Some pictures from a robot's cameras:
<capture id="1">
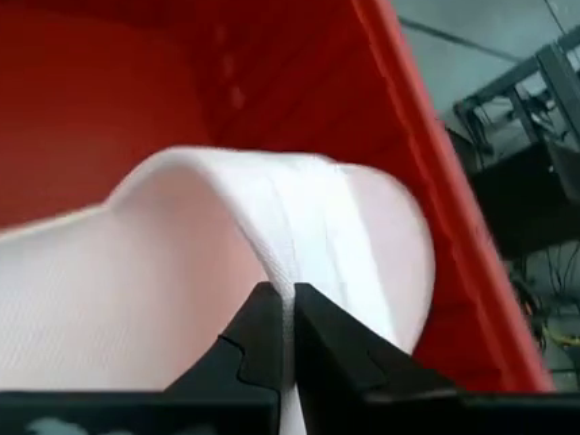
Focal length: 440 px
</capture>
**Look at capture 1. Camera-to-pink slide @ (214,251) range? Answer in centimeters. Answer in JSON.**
{"estimate_cm": 13}

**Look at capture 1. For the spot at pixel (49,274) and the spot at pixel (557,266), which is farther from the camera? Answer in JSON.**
{"estimate": "spot at pixel (557,266)"}

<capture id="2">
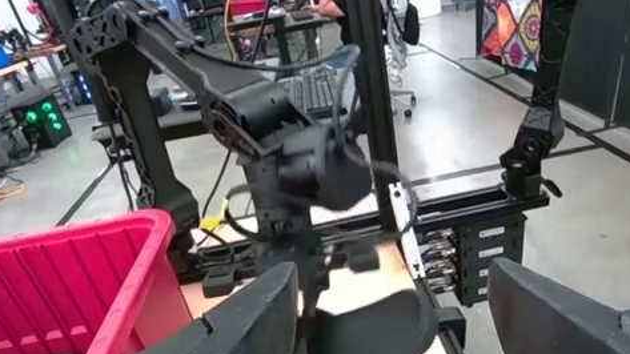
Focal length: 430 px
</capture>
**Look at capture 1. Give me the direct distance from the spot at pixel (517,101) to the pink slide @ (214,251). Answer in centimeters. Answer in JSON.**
{"estimate_cm": 259}

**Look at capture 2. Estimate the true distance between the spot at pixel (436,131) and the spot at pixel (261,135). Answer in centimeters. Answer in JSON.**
{"estimate_cm": 308}

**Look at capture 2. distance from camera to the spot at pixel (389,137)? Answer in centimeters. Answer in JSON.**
{"estimate_cm": 65}

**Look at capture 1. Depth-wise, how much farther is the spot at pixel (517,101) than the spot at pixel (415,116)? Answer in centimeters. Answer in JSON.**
{"estimate_cm": 212}

